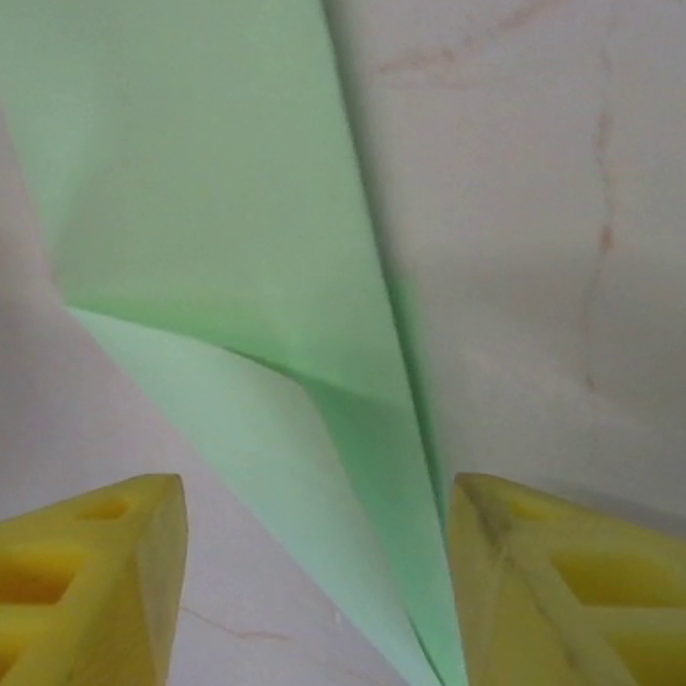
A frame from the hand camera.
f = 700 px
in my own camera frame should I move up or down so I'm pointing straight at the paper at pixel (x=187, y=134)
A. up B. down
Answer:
A.
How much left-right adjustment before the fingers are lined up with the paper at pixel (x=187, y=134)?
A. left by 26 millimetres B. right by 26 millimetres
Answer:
A.
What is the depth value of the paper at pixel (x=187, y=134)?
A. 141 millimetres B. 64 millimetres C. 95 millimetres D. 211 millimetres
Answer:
A.
